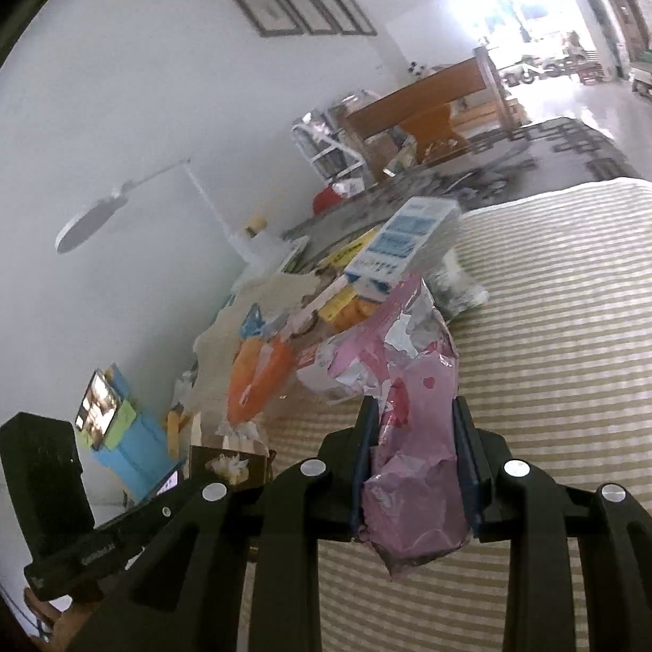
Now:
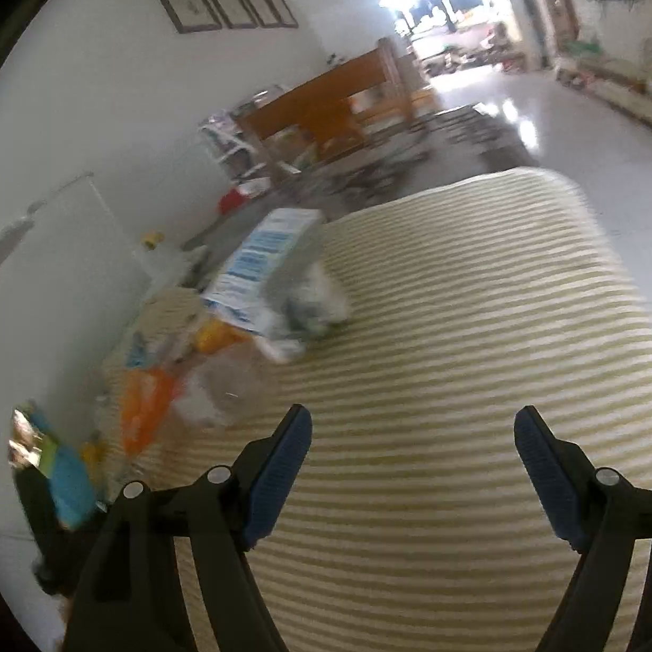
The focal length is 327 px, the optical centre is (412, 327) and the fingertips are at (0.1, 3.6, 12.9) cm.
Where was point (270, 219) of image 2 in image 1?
[407, 205]
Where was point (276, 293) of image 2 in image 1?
[417, 272]
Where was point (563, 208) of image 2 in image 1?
out of view
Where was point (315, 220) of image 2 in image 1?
[453, 209]
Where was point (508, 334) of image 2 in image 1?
[630, 322]
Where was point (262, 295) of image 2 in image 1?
[406, 272]
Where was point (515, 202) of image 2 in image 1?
[626, 208]
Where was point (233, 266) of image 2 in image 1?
[375, 244]
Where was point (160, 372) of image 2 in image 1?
[280, 343]
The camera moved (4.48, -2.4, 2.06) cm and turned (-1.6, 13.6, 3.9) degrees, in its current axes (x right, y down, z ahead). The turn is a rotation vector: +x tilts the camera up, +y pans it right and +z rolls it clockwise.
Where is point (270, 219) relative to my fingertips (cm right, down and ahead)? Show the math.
Match in image 1: (407, 205)
Lens distortion: too large to triangulate
Depth by eye: about 26.0 cm
Right of the camera: about -12.6 cm
Down from the camera: about -9.7 cm
Offset = (right, down, depth) - fingertips = (-12.6, -9.7, 26.0) - (0.1, 3.6, 12.9) = (-12.7, -13.3, 13.1) cm
Would closing now pinch that exact spot? no
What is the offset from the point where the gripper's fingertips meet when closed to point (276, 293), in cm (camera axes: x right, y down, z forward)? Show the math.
Match in image 1: (417, 272)
Lens distortion: too large to triangulate
Depth by eye: about 23.4 cm
Right of the camera: about -10.4 cm
Down from the camera: about -2.6 cm
Offset = (right, down, depth) - fingertips = (-10.4, -2.6, 23.4) - (0.1, 3.6, 12.9) = (-10.5, -6.2, 10.5) cm
Would closing now pinch that exact spot? no
